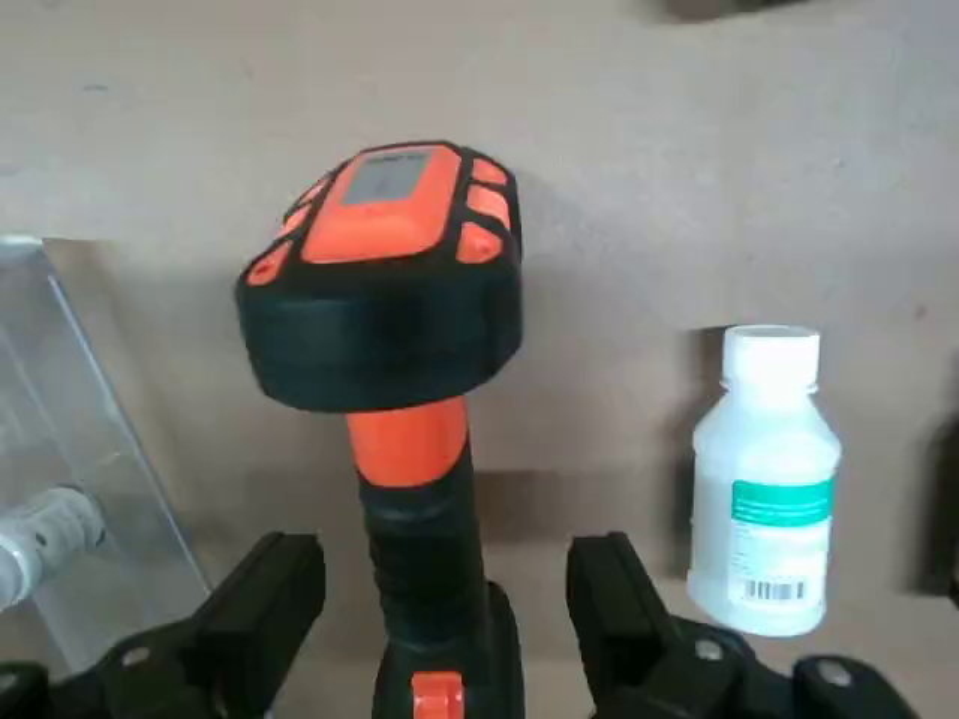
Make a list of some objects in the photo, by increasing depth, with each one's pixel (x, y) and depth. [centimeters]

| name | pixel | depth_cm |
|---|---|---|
| orange and black handheld device | [390, 289] | 12.1 |
| white plastic bottle | [766, 460] | 18.2 |
| white plastic bottle | [38, 537] | 20.8 |
| clear plastic container | [62, 423] | 23.0 |

